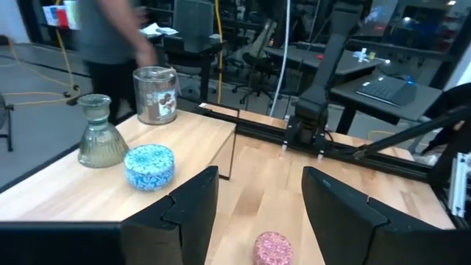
Query: Is the blue patterned holder at pixel (x=149, y=159) too wide for the robot's fingers, which open to 10 cm? (Y/N)
Result: N
Query: On screen, relative to the pink holder at pixel (x=272, y=249), is the blue patterned holder at pixel (x=149, y=159) up or down?
Result: up
Query: The blue patterned holder at pixel (x=149, y=159) is fixed in place; which horizontal direction should the pink holder at pixel (x=272, y=249) be shifted to reach it?
Result: left
